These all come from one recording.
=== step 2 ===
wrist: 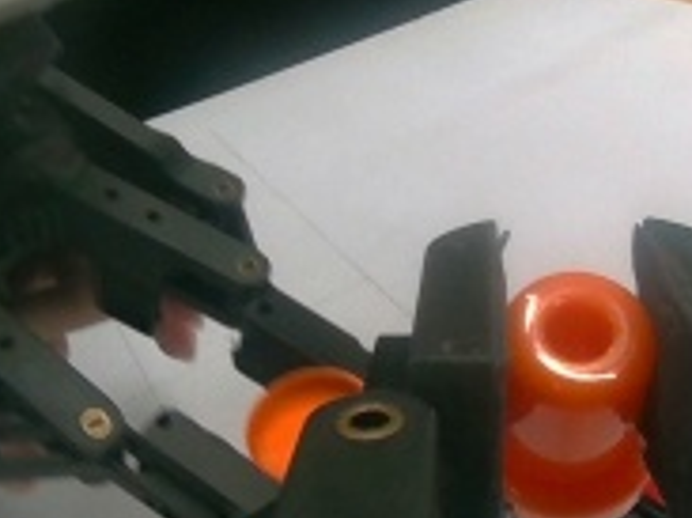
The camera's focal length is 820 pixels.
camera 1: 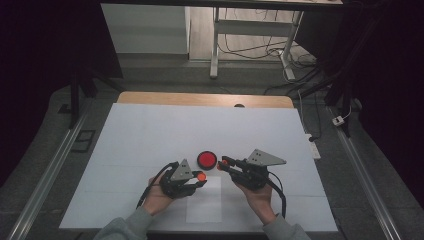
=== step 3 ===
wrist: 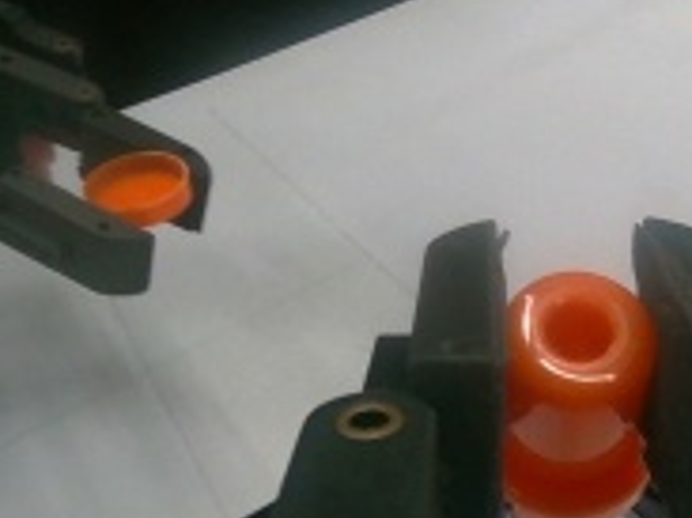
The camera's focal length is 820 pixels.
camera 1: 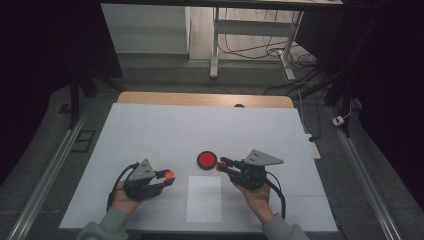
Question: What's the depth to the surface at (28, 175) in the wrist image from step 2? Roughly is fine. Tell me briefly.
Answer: 7 inches from the camera.

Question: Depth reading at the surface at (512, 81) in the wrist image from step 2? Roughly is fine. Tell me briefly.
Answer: Maybe 18 inches.

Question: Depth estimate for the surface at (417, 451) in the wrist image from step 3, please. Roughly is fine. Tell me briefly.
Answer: Around 3 inches.

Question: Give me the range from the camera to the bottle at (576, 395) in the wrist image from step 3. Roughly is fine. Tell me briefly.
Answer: Looks like 3 inches.

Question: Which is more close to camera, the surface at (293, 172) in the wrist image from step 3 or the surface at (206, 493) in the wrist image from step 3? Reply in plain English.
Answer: Looks like the surface at (206, 493) in the wrist image from step 3.

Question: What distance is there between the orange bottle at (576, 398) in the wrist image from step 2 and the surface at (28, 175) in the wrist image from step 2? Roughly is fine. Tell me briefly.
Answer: About 5 inches apart.

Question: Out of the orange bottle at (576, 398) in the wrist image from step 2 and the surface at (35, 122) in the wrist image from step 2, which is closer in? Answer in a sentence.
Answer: The nearer one is the orange bottle at (576, 398) in the wrist image from step 2.

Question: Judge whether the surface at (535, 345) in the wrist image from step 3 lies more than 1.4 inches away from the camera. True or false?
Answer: true

